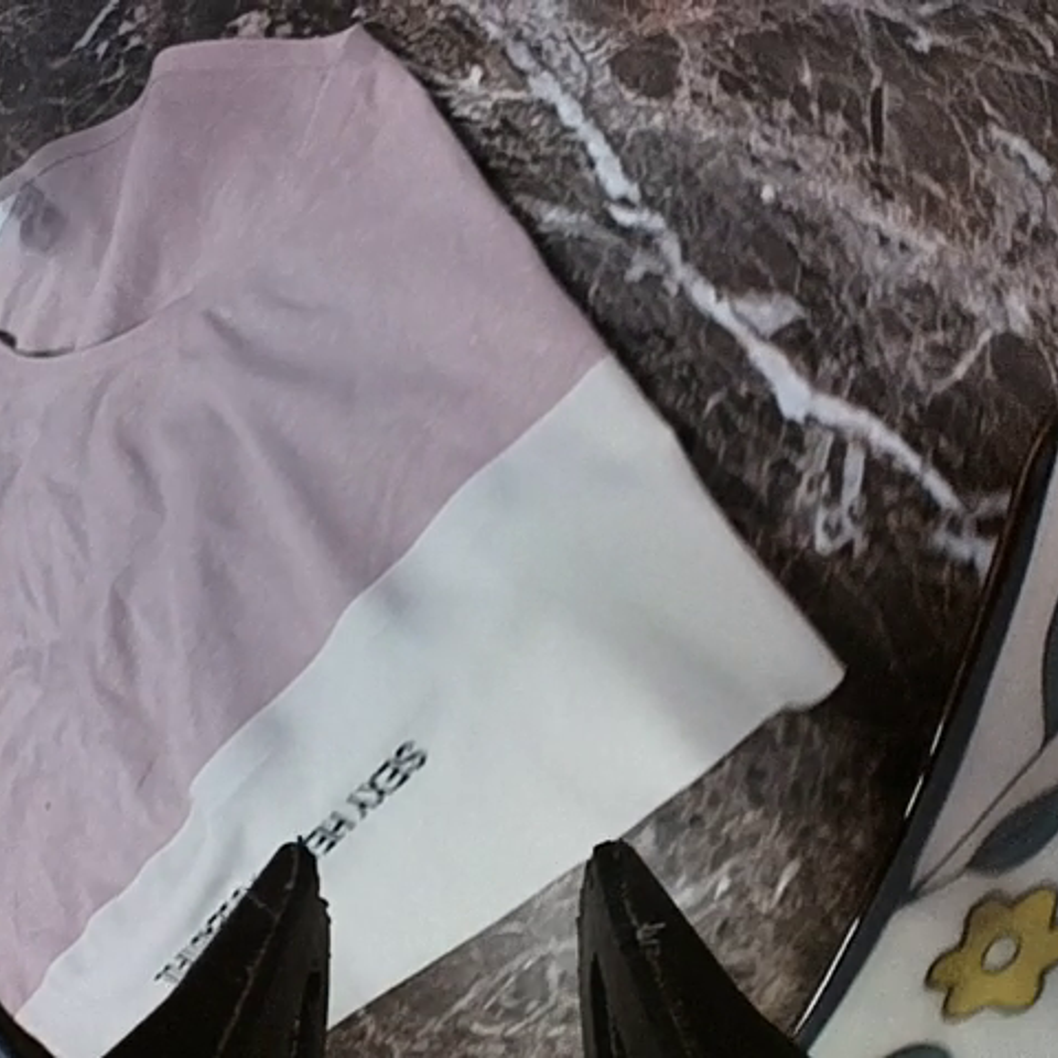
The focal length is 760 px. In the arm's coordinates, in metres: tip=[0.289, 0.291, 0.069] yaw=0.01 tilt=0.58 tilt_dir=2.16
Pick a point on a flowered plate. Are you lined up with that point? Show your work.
Flowered plate: pixel (1015, 937)
Spot straight below the gripper: (550, 788)
Error right in the picture ≈ 0.101 m
Error up in the picture ≈ -0.029 m
Picture right, in the arm's axes = (cos(yaw), sin(yaw)) = (cos(0.01), sin(0.01)) = (1.000, 0.010)
Picture up, in the arm's axes = (-sin(yaw), cos(yaw)) = (-0.010, 1.000)
Move = error right × picture right + error up × picture up = 0.101 × (1.000, 0.010) + (-0.029) × (-0.010, 1.000) = (0.101, -0.028) m
Goal = tip + move = (0.289, 0.291) + (0.101, -0.028) = (0.390, 0.263) m
Length of the move = √(0.101² + (-0.028)²) = 0.105 m
Lined up (within 0.02 m)? 0.105 ≥ 0.02, so no
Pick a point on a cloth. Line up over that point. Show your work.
Cloth: pixel (272, 523)
Spot straight below the gripper: (550, 788)
Error right in the picture ≈ -0.064 m
Error up in the picture ≈ 0.056 m
Picture right, in the arm's axes = (cos(yaw), sin(yaw)) = (cos(0.01), sin(0.01)) = (1.000, 0.010)
Picture up, in the arm's axes = (-sin(yaw), cos(yaw)) = (-0.010, 1.000)
Move = error right × picture right + error up × picture up = -0.064 × (1.000, 0.010) + 0.056 × (-0.010, 1.000) = (-0.065, 0.055) m
Goal = tip + move = (0.289, 0.291) + (-0.065, 0.055) = (0.224, 0.346) m
Length of the move = √((-0.065)² + 0.055²) = 0.085 m
Lined up before the move (within 0.02 m)? 0.085 ≥ 0.02, so no
